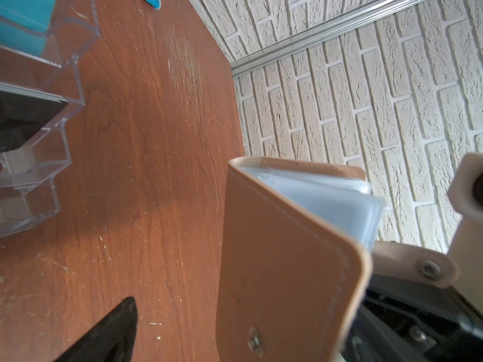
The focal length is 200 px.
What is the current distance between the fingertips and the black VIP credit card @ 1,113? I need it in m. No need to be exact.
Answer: 0.13
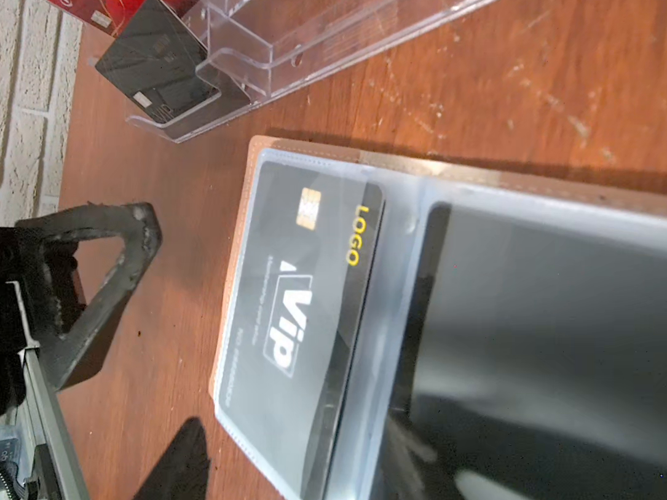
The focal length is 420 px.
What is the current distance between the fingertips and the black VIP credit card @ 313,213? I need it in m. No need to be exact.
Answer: 0.06
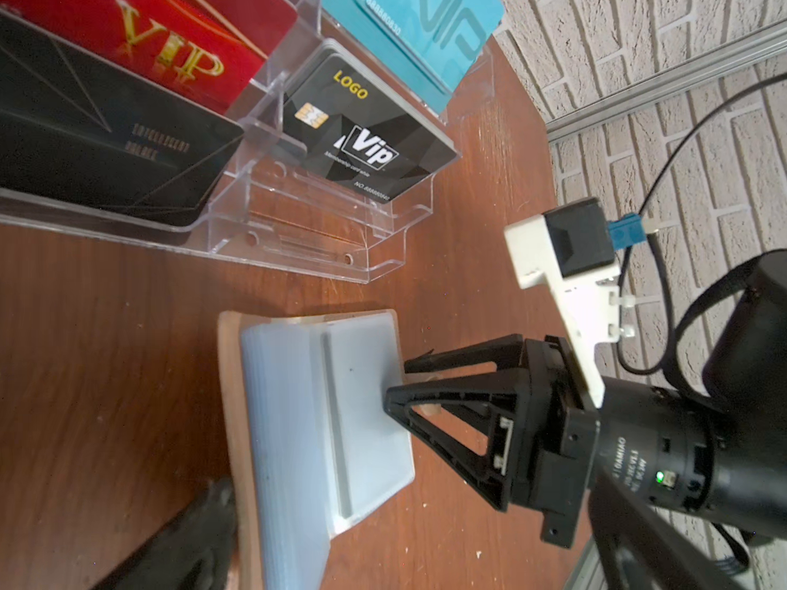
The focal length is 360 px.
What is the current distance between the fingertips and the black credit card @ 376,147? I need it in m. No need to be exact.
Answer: 0.14
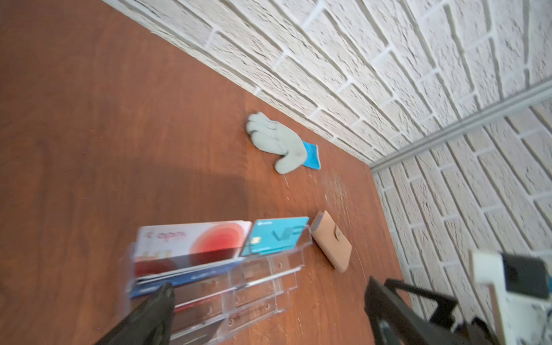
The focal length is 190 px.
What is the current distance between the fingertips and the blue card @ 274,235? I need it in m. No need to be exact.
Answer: 0.14
